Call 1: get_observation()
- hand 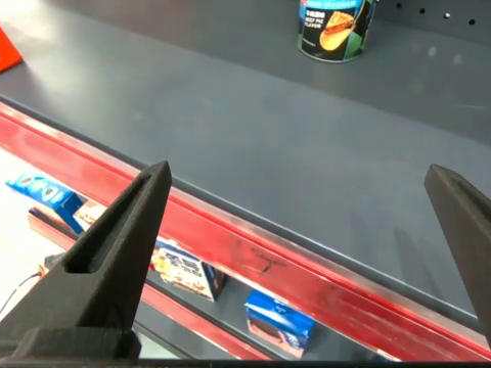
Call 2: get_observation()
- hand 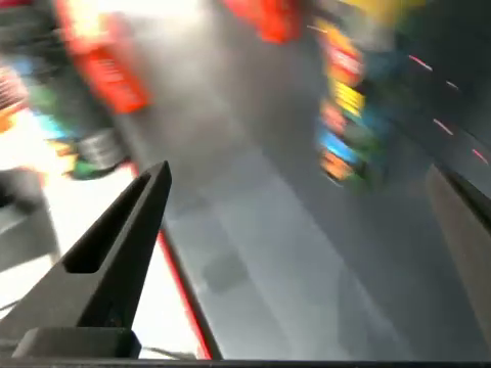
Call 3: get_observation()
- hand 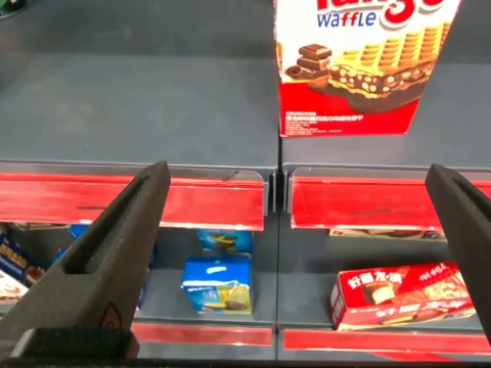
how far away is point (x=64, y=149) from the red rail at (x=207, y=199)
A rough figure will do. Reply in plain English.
Straight line: 115 mm.
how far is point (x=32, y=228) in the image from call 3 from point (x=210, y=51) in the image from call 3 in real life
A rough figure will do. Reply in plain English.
Roughly 550 mm in a straight line.
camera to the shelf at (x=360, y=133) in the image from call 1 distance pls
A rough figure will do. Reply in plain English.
The shelf at (x=360, y=133) in the image from call 1 sits about 277 mm away.
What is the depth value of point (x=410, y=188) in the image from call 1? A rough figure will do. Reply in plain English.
Close to 242 mm.
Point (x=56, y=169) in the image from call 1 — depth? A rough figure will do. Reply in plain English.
About 267 mm from the camera.
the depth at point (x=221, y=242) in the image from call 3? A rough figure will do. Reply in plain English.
Roughly 597 mm.
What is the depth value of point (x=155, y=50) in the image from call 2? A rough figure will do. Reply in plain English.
Its depth is about 558 mm.
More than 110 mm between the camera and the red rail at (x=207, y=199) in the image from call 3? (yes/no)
yes
